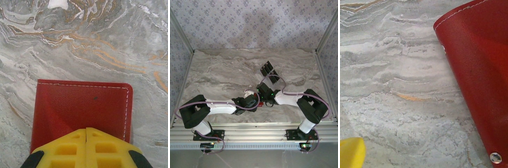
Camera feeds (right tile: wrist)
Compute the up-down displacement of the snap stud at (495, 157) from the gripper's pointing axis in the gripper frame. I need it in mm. down 6
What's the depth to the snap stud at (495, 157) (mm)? 92
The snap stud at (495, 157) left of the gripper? no
